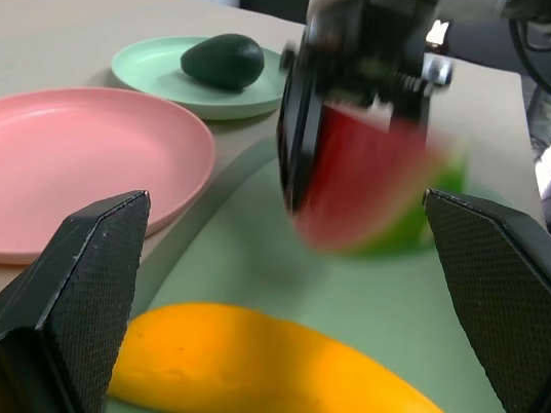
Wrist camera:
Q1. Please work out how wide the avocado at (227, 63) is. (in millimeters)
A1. 54 mm

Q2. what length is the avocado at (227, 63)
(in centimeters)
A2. 9 cm

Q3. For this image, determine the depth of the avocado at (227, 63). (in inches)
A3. 16 in

